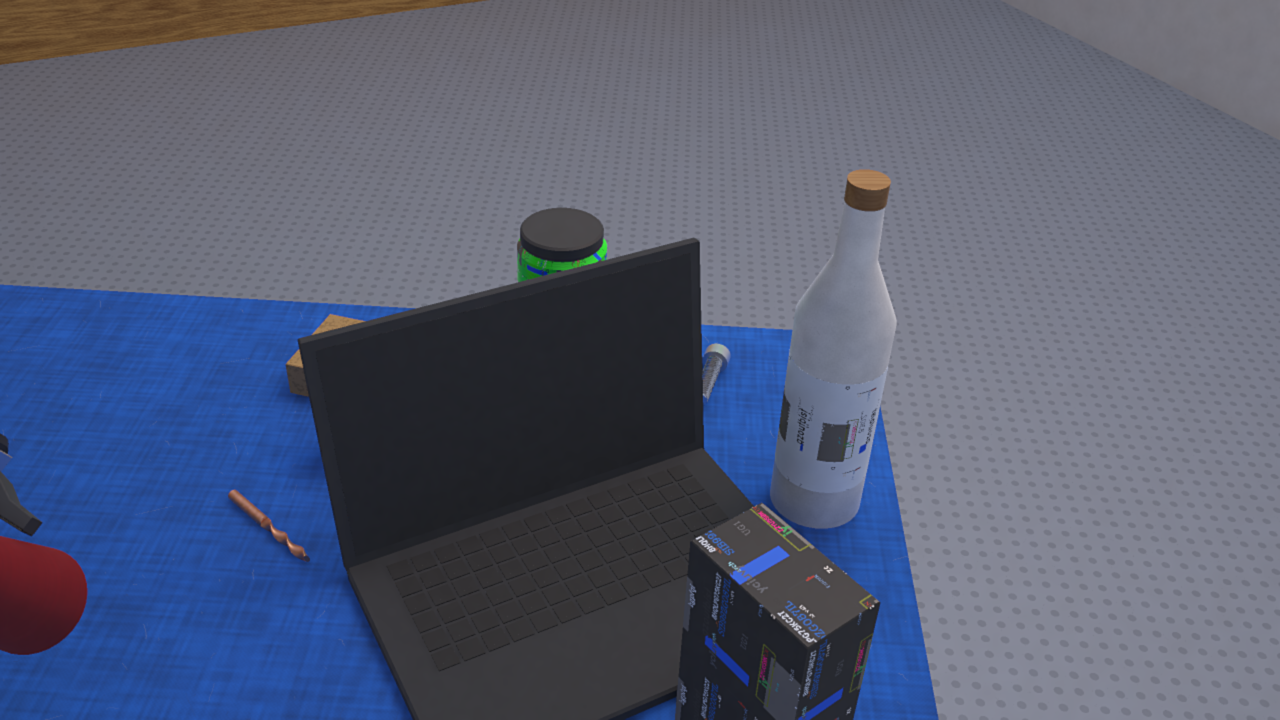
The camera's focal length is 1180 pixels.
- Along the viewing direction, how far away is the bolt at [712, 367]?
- Depth: 43.6in.
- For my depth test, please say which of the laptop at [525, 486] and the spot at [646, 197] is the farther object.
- The spot at [646, 197] is the farther one.
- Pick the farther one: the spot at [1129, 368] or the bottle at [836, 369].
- The spot at [1129, 368].
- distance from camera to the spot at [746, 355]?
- Maybe 45.5in.
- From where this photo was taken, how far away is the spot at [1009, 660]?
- The camera is 80.4in from the spot at [1009, 660].
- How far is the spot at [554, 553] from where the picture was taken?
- Maybe 36.0in.
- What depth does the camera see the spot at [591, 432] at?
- It's about 37.7in away.
